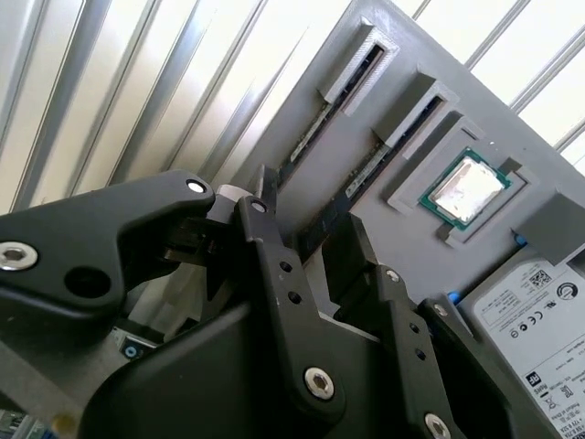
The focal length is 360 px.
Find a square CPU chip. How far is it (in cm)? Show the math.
Pixel: (470, 183)
Endpoints: (441, 217), (488, 166)
Span in the image = √((488 − 441)² + (217 − 166)²) = 69 px
Actual span ≈ 3.6 cm
Distance = focal length × actual span / span in the image = 360 × 3.6 / 69 = 18.8 cm
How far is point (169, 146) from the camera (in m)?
0.194
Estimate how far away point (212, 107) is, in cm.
18.5
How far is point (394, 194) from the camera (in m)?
0.195
